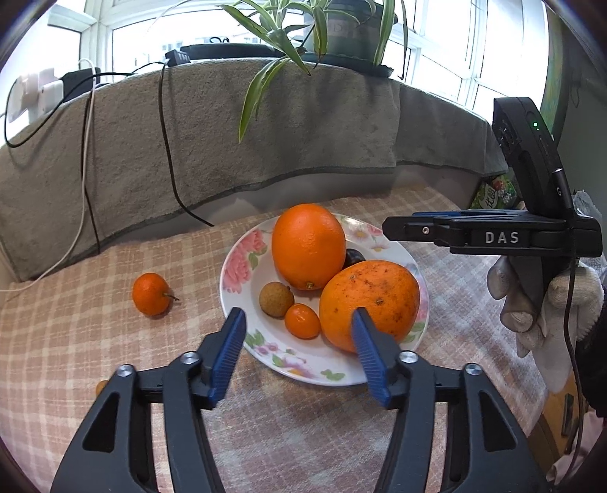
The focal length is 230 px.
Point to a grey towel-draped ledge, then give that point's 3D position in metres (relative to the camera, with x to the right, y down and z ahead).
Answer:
[228,133], at (-0.080, -0.133, 0.229)

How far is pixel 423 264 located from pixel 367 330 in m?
0.203

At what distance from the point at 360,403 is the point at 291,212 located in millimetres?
163

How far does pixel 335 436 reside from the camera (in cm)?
12.3

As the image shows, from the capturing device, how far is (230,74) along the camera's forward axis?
0.183 meters

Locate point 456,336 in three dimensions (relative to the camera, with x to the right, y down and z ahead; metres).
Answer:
(0.156, 0.084, 0.182)

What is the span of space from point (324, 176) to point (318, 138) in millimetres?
63

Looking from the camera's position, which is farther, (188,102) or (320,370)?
(188,102)

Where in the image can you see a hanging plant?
(288,49)

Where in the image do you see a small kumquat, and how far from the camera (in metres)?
(302, 321), 0.168 metres

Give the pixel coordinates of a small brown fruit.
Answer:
(101, 387)

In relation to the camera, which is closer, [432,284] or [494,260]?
[432,284]

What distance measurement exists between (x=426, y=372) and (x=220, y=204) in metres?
0.291

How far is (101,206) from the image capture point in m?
0.202

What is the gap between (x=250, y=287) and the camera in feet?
0.626

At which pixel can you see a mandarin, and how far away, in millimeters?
[151, 293], 164 millimeters

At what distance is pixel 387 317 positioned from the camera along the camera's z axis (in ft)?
0.419

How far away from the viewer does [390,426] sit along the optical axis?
0.414 feet

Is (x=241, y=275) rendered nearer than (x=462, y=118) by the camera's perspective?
Yes

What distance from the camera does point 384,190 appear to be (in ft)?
1.258

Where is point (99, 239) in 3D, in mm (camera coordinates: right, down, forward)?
(-260, -17, 220)

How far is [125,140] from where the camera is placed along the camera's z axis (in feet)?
0.572

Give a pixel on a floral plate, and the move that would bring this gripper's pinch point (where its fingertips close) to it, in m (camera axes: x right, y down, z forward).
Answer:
(243, 281), offset (-0.046, -0.010, 0.059)
